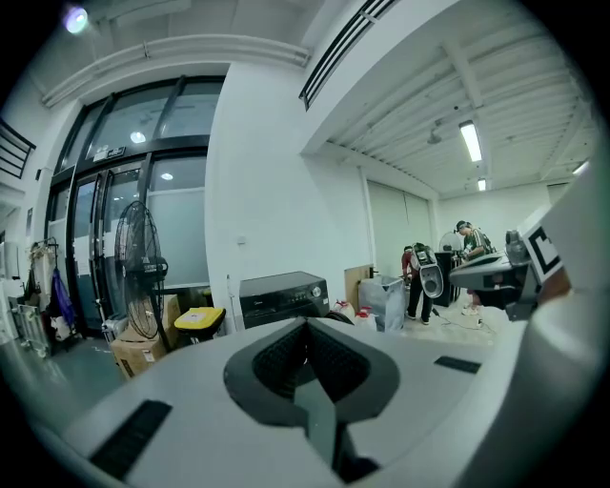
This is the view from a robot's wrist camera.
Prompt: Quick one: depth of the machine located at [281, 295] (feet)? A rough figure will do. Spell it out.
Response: Three feet

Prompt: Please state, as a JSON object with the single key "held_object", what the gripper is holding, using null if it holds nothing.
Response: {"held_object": null}

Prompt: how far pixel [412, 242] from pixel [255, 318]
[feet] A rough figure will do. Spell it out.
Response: Thirteen feet

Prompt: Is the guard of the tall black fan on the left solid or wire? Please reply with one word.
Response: Wire

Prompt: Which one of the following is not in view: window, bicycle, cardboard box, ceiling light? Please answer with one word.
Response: Bicycle

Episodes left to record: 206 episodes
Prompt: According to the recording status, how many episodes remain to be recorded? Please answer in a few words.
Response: 206 episodes

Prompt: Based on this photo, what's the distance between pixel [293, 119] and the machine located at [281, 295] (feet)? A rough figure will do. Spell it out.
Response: Eight feet

